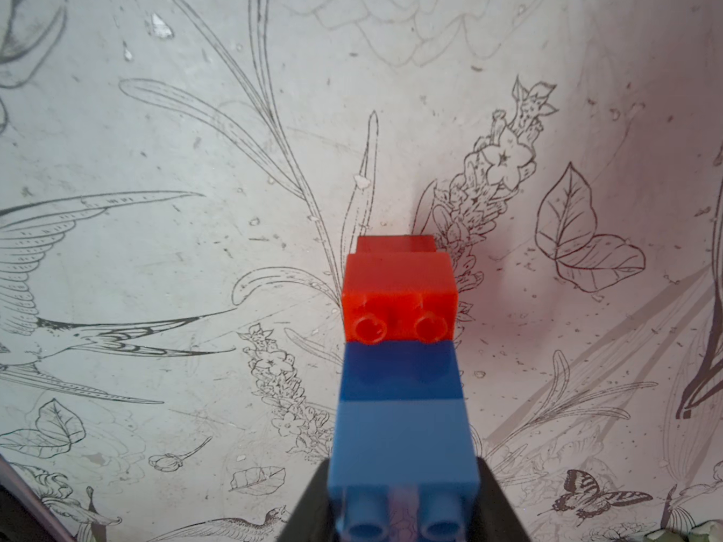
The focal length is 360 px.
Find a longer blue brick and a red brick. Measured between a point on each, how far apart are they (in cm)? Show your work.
Longer blue brick: pixel (402, 439), depth ≈ 8.5 cm
Red brick: pixel (399, 292), depth ≈ 10.1 cm
Offset in the image plane ≈ 3.1 cm
Depth offset = 10.1 - 8.5 = 1.6 cm
Straight-line distance = √(offset in the image plane² + depth offset²) = √(3.1² + 1.6²) = 3.5 cm
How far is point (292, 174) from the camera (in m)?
0.137
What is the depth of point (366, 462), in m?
0.080
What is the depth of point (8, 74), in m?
0.116
